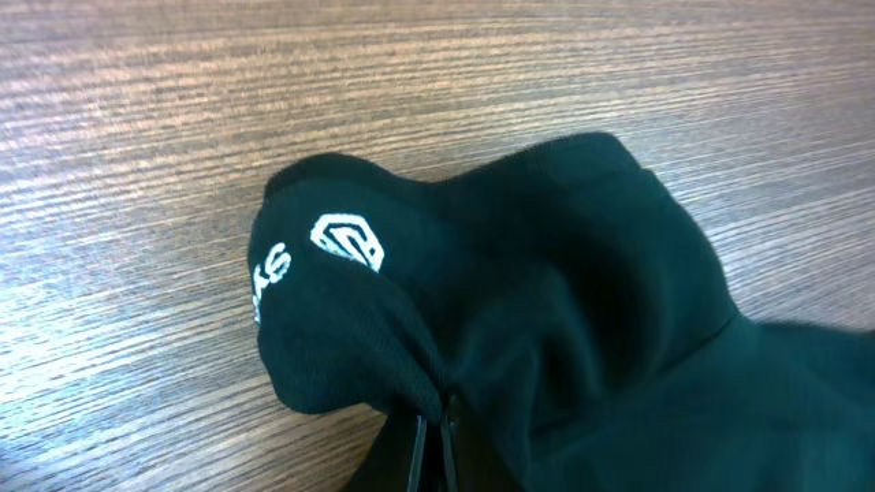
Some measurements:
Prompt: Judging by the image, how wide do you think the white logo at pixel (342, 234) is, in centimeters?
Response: I'd put it at 1.3cm.

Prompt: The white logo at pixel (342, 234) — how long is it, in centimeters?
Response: I'd put the white logo at pixel (342, 234) at 2.1cm.

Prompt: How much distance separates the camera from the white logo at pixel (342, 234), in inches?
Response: The white logo at pixel (342, 234) sits about 5.0in away.

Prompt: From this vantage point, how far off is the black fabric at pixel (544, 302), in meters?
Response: About 0.145m.

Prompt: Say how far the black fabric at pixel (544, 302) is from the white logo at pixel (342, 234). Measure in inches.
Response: Somewhere around 2.7in.

